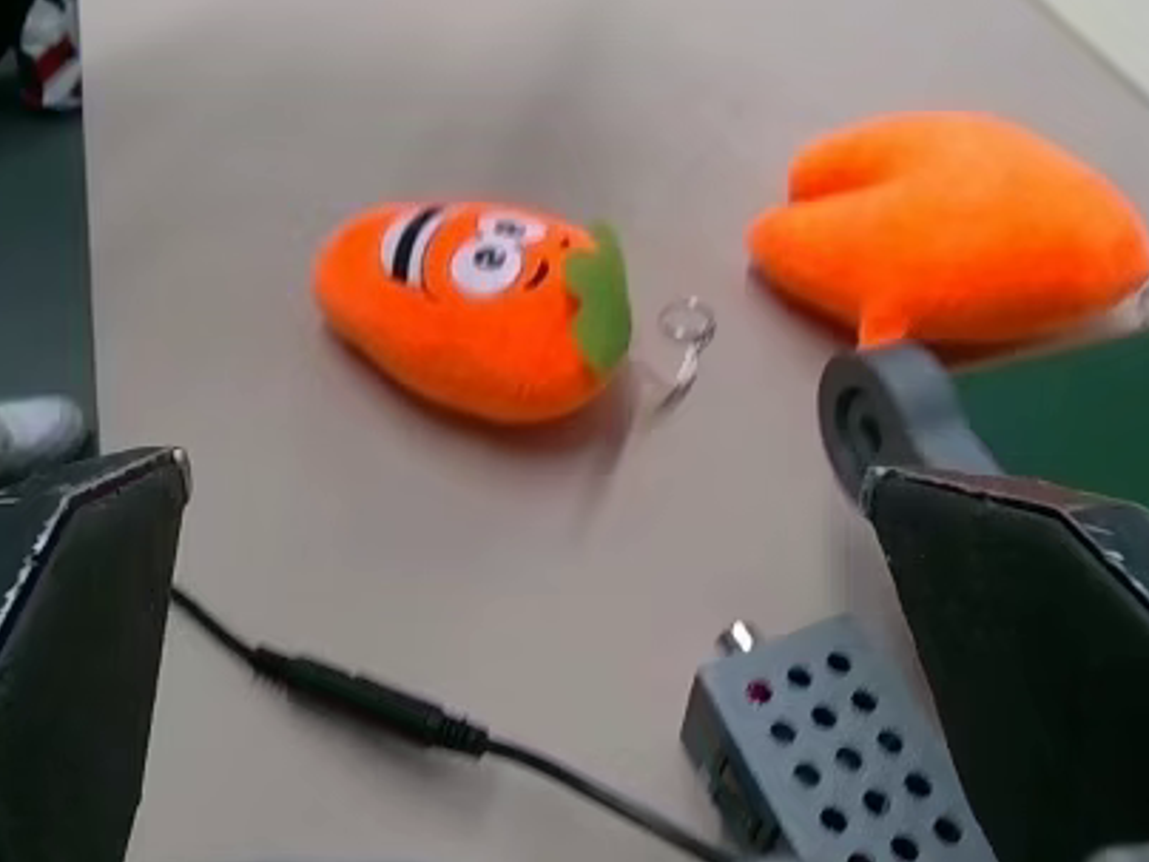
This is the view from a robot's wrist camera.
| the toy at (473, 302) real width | 61 millimetres |
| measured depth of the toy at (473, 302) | 292 millimetres |
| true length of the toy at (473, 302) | 86 millimetres |
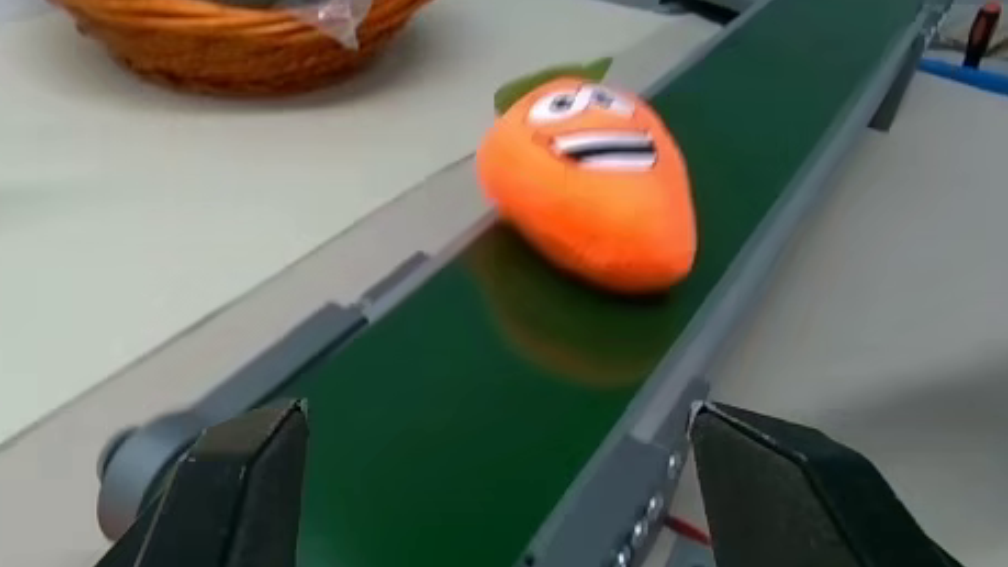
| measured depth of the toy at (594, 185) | 259 millimetres |
